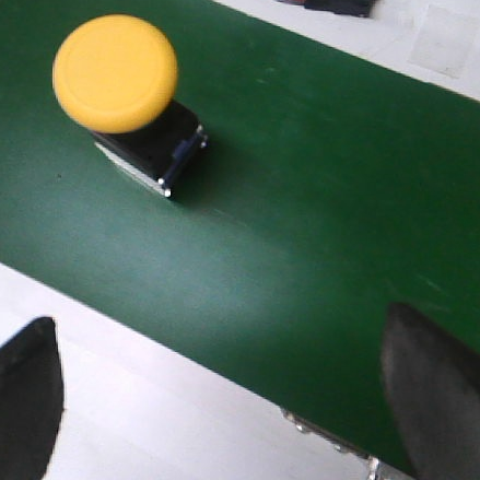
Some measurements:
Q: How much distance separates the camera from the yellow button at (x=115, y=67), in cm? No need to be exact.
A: 15 centimeters
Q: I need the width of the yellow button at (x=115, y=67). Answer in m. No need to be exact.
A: 0.04 meters
